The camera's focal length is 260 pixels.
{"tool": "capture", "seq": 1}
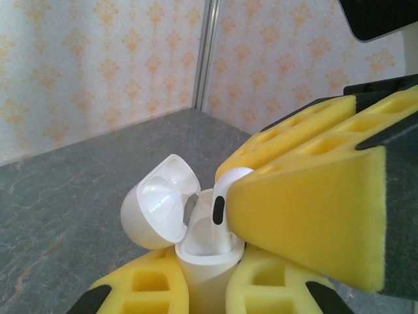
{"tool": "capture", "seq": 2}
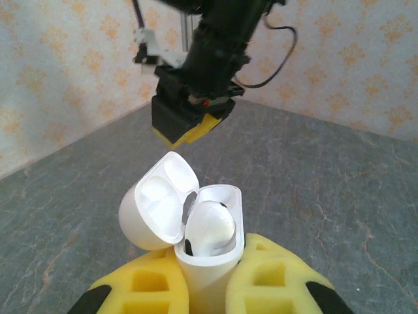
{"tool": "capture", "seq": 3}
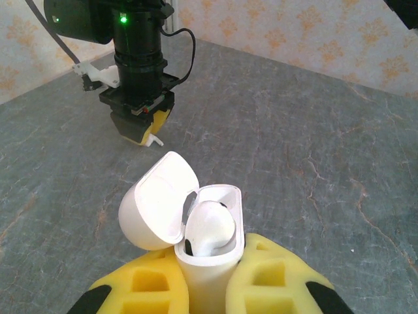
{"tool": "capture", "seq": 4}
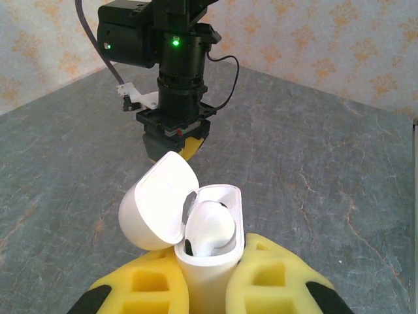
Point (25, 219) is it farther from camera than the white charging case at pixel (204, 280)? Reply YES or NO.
YES
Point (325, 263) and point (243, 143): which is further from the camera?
point (243, 143)
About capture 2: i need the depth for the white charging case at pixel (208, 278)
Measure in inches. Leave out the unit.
3
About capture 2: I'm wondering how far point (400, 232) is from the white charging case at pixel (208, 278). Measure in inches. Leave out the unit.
18
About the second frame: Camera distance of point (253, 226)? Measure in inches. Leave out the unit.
16
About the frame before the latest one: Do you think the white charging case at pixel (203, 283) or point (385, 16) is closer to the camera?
white charging case at pixel (203, 283)
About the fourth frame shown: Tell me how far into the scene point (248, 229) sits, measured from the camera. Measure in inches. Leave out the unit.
13
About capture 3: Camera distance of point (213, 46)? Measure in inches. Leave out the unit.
28
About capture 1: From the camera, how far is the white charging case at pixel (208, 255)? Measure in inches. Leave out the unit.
3
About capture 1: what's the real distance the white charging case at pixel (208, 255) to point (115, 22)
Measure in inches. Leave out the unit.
25
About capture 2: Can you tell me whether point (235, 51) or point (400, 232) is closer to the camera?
point (235, 51)
